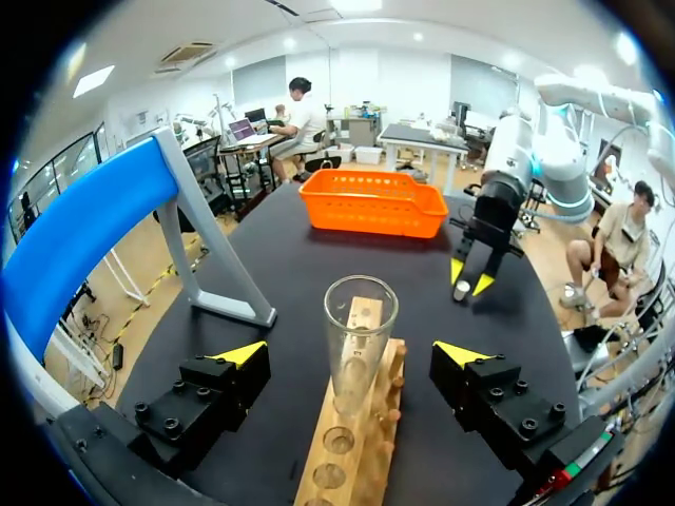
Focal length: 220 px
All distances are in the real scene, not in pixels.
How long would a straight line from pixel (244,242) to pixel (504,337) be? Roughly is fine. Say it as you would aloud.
Fifty-one centimetres

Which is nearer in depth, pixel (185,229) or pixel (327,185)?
Pixel (327,185)

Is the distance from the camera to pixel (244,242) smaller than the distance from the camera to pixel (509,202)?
No

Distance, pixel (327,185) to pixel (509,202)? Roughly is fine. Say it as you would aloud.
Forty-one centimetres

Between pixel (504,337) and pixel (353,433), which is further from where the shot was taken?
Pixel (504,337)

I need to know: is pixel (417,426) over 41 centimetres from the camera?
No

